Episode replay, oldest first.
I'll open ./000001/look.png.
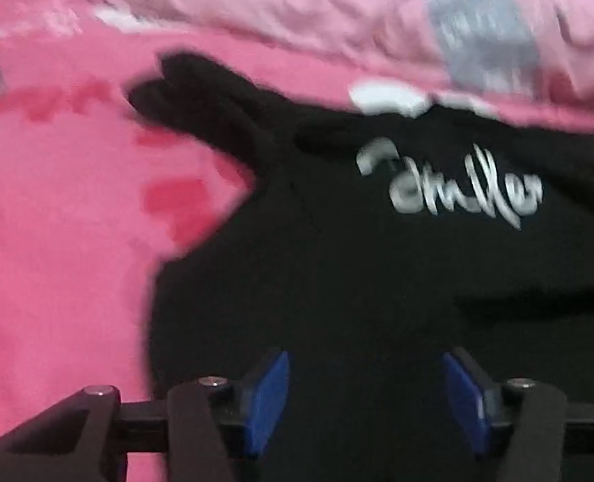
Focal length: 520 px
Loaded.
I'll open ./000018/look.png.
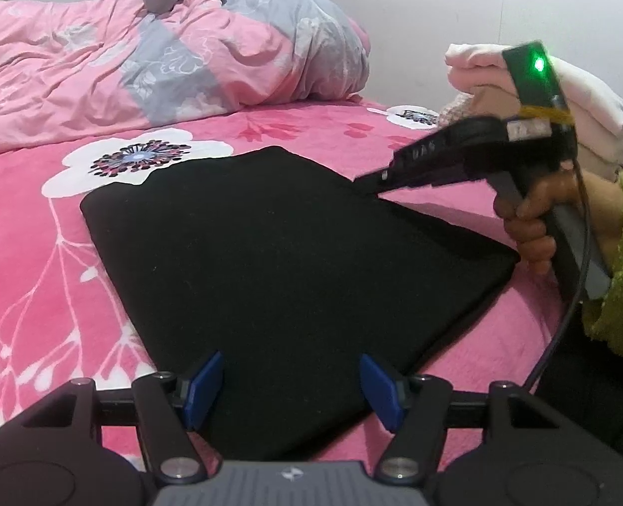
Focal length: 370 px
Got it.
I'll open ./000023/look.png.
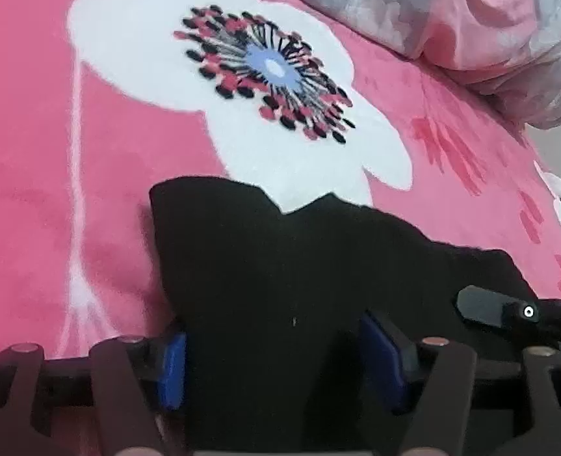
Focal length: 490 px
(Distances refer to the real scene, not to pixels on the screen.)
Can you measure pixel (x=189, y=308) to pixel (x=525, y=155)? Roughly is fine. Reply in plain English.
The estimated distance from pixel (x=525, y=155) to pixel (x=189, y=308) is 659 mm.
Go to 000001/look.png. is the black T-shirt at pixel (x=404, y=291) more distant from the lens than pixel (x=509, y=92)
nope
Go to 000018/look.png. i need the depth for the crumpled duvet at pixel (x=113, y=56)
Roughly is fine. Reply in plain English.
The estimated depth of the crumpled duvet at pixel (x=113, y=56) from the camera is 633 mm.
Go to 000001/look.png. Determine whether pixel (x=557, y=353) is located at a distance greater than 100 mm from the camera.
yep
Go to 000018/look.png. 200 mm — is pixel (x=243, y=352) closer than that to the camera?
yep
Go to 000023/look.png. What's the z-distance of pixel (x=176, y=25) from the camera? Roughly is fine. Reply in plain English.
Pixel (x=176, y=25) sits 252 mm from the camera.
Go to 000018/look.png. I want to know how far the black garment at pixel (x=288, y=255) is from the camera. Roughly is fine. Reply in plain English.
The depth at the black garment at pixel (x=288, y=255) is 242 mm.
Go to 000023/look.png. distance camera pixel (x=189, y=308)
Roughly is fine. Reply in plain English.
The distance between the lens and pixel (x=189, y=308) is 139 mm.
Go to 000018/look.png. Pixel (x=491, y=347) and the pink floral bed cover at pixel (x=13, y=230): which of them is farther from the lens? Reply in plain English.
As for pixel (x=491, y=347) and the pink floral bed cover at pixel (x=13, y=230), the farther away is the pink floral bed cover at pixel (x=13, y=230).
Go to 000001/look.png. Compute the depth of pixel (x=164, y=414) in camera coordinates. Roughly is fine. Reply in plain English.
Measured from the camera, pixel (x=164, y=414) is 92 mm away.
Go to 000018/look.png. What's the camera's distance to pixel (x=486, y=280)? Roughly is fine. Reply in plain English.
The depth at pixel (x=486, y=280) is 234 mm.
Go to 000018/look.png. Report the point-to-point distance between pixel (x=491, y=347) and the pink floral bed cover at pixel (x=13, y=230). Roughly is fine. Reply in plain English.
The distance separating pixel (x=491, y=347) and the pink floral bed cover at pixel (x=13, y=230) is roughly 413 mm.
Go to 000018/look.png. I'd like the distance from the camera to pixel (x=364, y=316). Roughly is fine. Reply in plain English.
Pixel (x=364, y=316) has a depth from the camera of 195 mm.
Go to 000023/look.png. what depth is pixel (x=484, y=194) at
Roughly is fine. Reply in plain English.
The distance from the camera to pixel (x=484, y=194) comes out to 415 mm.
